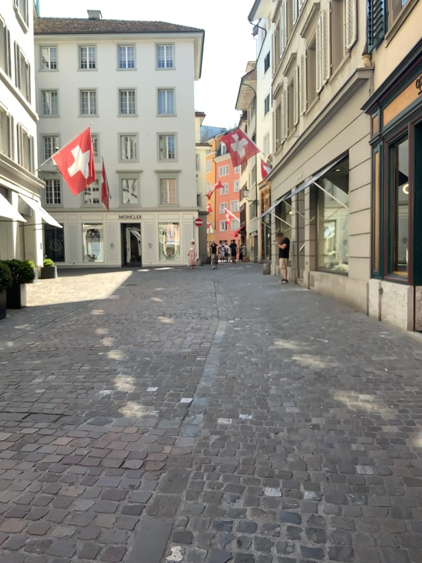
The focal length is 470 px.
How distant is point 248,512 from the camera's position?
222 cm

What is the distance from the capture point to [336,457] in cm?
275

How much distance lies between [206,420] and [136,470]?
0.83 metres

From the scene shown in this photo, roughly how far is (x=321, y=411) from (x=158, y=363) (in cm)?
194

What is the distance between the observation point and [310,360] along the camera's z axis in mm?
4898

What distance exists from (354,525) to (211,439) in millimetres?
1099

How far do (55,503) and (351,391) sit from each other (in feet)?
8.28

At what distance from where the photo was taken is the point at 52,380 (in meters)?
4.31

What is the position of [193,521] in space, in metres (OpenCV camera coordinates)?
(-0.08, 1.10, 2.15)

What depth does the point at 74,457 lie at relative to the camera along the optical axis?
2.78 metres

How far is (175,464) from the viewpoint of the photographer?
2.68 metres

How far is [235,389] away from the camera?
403cm

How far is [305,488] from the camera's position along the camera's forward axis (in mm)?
2418

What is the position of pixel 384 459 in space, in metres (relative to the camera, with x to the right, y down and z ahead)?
(0.99, 1.03, 2.72)

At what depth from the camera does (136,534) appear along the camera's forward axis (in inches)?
81.0

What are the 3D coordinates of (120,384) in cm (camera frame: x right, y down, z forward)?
(-80, 92, 414)
